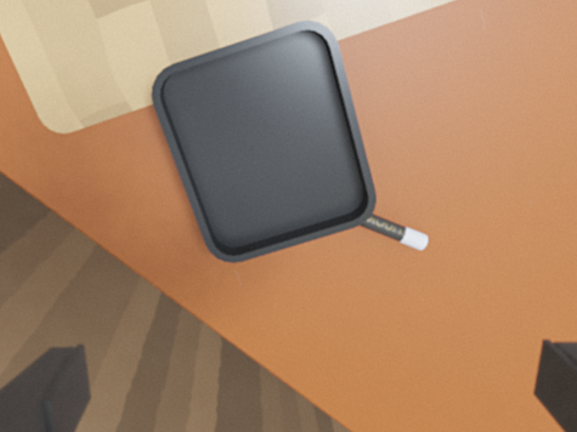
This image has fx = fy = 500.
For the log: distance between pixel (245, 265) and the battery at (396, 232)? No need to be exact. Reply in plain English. Around 10 cm.
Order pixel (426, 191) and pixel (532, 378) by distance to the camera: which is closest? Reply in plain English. Pixel (426, 191) sits closer.
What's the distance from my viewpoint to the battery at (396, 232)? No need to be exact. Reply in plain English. 32 cm.
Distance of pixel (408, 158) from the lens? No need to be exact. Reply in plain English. Roughly 32 cm.
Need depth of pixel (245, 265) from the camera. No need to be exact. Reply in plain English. The camera is 33 cm from pixel (245, 265).
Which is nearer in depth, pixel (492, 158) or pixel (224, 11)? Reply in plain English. Should be pixel (224, 11).
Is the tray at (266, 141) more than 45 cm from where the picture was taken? No
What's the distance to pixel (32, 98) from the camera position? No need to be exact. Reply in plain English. That's 29 cm.
